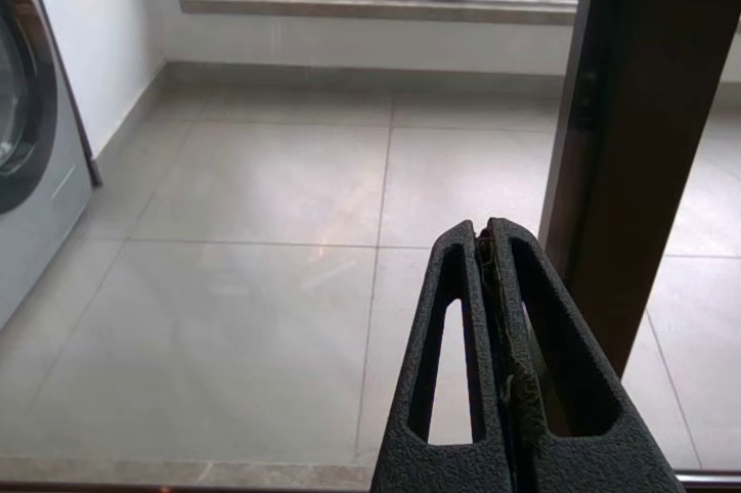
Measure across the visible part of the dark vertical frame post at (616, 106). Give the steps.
Real span: about 12.3 cm
Edge pixels: (565, 90), (701, 133)
Span in the image = sqrt((701 - 565)^2 + (133 - 90)^2) = 143 px
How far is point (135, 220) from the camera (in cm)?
163.9
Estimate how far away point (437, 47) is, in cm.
214.0
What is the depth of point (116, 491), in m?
1.063
